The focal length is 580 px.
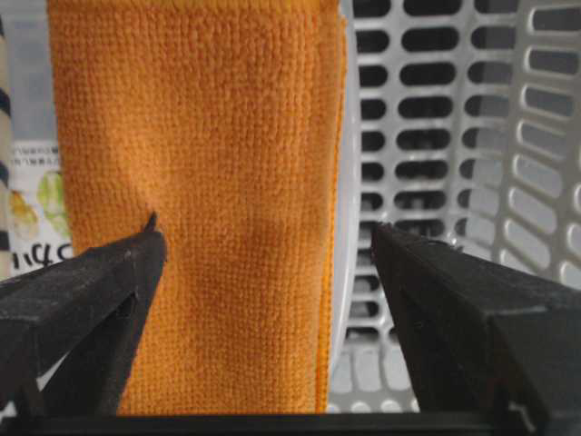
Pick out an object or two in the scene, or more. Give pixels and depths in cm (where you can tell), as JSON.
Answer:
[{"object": "basket floor", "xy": [436, 136]}, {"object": "printed white label", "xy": [32, 201]}, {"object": "cloth", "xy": [201, 182], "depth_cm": 15.0}]

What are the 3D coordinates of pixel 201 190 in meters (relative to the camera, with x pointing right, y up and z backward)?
(-0.021, 0.006, -0.151)

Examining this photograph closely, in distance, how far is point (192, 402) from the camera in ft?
0.564

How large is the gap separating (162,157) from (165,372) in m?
0.066

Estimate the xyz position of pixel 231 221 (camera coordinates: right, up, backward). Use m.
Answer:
(-0.013, -0.002, -0.152)

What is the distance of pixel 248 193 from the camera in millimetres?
149

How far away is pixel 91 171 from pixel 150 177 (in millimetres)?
15

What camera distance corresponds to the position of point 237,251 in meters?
0.153

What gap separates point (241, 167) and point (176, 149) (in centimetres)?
1.7

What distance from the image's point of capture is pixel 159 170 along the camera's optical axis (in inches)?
5.86

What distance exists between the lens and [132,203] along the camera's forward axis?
0.162 m

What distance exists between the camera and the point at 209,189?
15.0 centimetres

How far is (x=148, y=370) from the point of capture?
174 mm

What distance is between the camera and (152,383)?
0.575 ft

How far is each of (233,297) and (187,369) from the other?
0.027m
